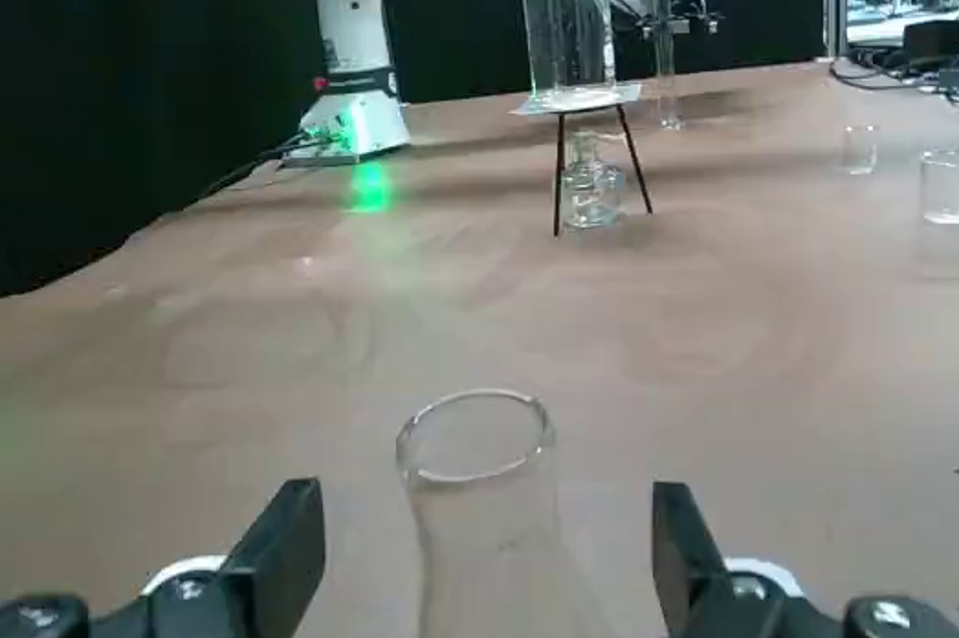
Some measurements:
Query: Vertically, in the tool's frame, how far is it from the tool tip's line to the flask at x=479, y=541? Answer in a sentence.
Result: Viewed through the wrist-mounted camera, the flask at x=479, y=541 is displaced vertically from the gripper's boresight by 0.024 metres down.
